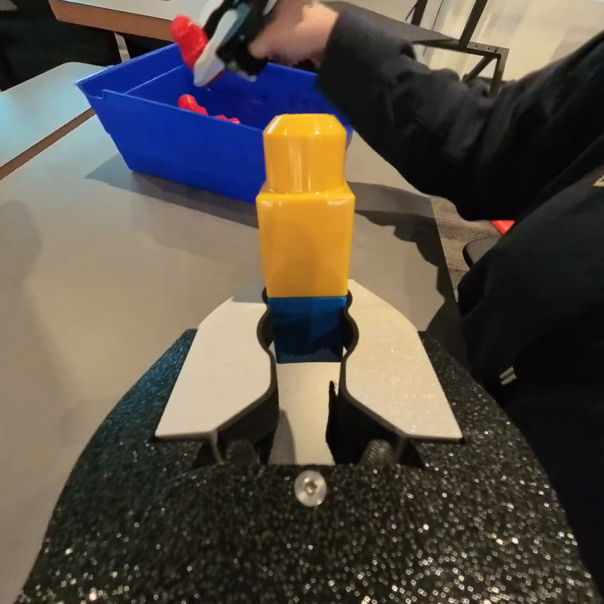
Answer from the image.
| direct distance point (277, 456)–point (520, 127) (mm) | 375 |
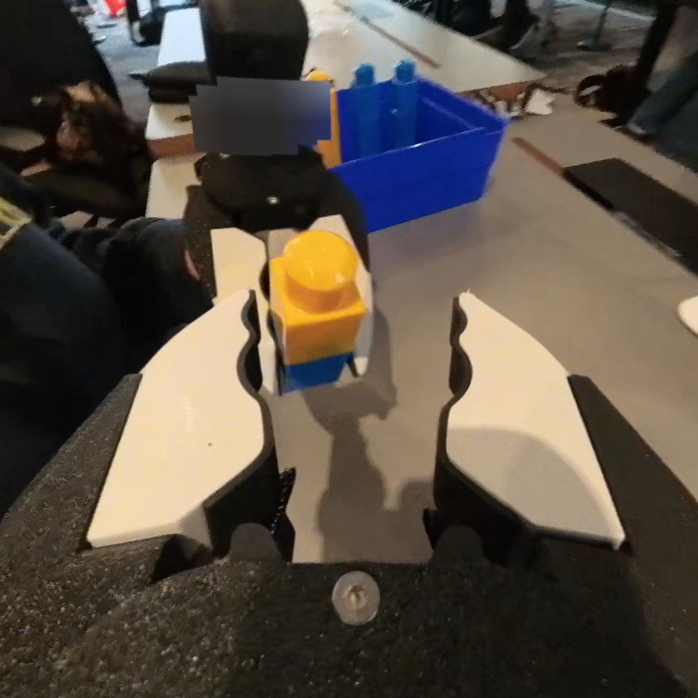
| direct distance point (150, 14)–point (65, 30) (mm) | 1503 |
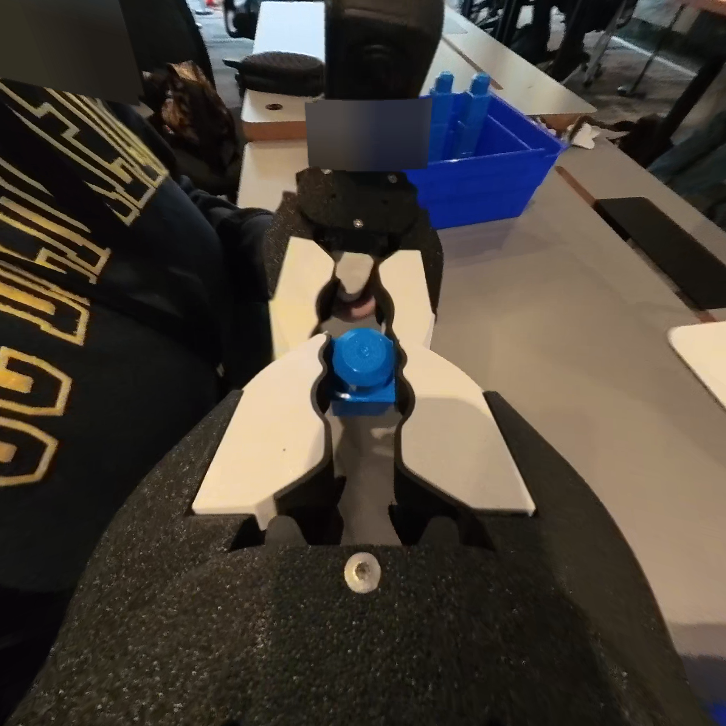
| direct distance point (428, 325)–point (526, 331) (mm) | 254 |
